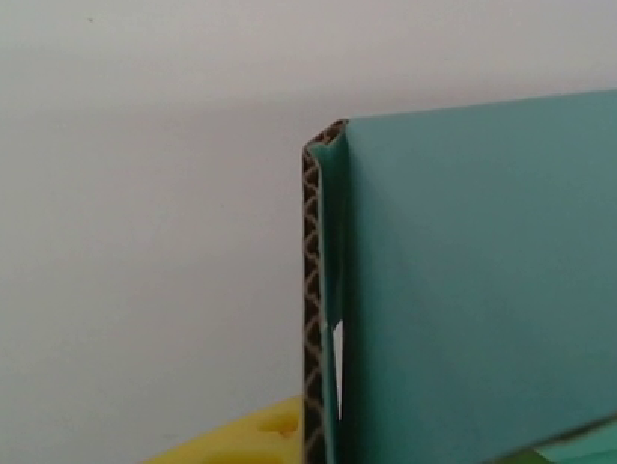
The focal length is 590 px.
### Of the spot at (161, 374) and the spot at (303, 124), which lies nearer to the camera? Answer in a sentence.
The spot at (161, 374) is closest.

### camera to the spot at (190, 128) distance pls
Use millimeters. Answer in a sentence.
I'd estimate 269 millimetres.

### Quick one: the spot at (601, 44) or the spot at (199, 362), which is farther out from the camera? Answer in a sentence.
The spot at (601, 44), it's more distant.

